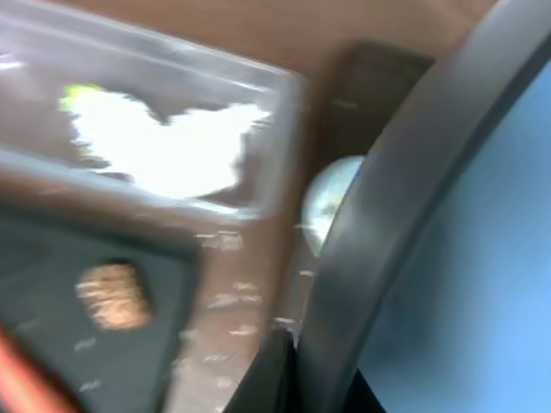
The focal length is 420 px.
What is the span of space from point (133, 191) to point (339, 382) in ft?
1.158

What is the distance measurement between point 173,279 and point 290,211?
12.9 centimetres

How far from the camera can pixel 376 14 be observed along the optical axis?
48.9 cm

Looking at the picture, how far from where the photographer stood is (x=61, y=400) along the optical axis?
14.08 inches

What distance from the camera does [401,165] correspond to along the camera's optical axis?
0.211 ft

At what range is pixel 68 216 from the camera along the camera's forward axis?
15.71 inches

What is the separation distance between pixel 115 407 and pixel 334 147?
316 mm

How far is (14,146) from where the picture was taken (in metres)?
0.407

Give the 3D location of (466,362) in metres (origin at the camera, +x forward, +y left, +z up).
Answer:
(0.130, -0.061, -0.050)

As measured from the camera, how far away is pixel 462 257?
116mm

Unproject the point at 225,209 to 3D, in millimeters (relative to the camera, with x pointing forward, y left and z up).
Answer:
(399, 46, -2)

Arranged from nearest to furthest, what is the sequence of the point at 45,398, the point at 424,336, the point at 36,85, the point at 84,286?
the point at 424,336, the point at 45,398, the point at 84,286, the point at 36,85

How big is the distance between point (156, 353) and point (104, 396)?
53mm

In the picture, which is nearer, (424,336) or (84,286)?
(424,336)

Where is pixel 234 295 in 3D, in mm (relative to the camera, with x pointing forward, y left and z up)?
(399, 37, -84)

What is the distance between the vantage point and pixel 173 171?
1.279ft

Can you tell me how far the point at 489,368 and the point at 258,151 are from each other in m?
0.320

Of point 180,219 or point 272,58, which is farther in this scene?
point 272,58

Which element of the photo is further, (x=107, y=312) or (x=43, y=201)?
(x=43, y=201)

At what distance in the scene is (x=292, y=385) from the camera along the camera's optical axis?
0.240ft

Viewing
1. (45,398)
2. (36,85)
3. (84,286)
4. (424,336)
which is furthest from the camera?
(36,85)

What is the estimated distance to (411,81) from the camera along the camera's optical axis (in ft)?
1.544
